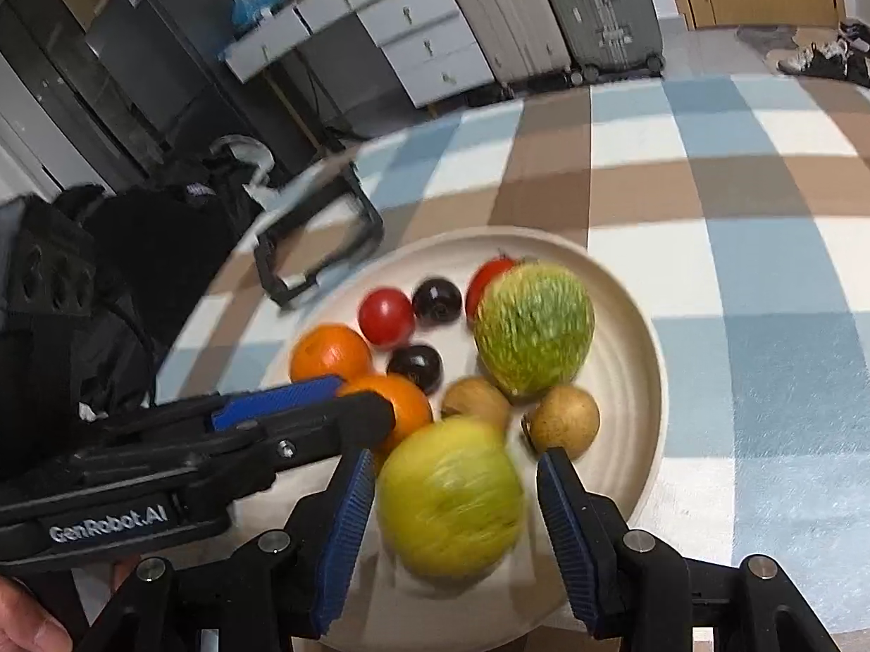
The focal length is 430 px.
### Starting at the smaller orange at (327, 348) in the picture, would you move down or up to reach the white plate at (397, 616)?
Down.

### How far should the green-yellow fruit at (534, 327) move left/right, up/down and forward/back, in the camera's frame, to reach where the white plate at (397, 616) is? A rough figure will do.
Left 0.05 m, down 0.11 m and back 0.01 m.

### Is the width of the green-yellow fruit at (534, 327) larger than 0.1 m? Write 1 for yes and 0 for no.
0

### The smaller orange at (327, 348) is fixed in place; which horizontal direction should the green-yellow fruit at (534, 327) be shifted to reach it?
Left.

